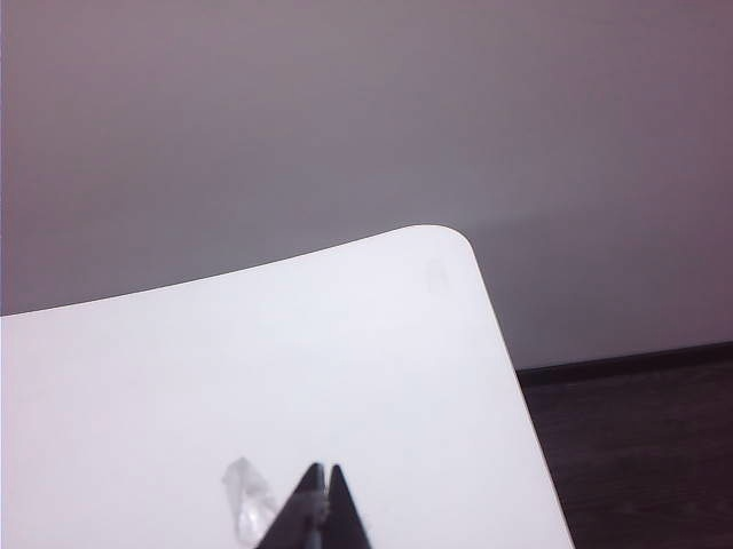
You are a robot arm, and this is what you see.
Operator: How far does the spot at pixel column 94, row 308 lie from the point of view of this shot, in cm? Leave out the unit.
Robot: 47.8
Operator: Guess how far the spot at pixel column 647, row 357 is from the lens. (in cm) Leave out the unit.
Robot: 110.7
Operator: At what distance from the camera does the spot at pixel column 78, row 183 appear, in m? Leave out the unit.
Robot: 0.788
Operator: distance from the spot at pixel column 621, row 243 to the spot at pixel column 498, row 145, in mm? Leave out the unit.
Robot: 304
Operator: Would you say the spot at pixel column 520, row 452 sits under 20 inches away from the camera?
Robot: yes
